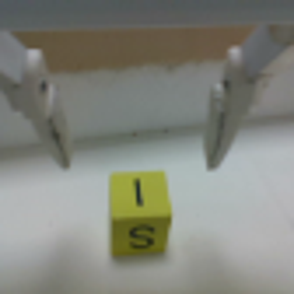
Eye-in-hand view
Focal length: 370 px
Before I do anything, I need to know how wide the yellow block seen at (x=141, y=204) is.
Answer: approx. 3.0 centimetres
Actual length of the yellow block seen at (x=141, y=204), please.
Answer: approx. 4.3 centimetres
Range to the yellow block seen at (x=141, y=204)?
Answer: approx. 20.1 centimetres
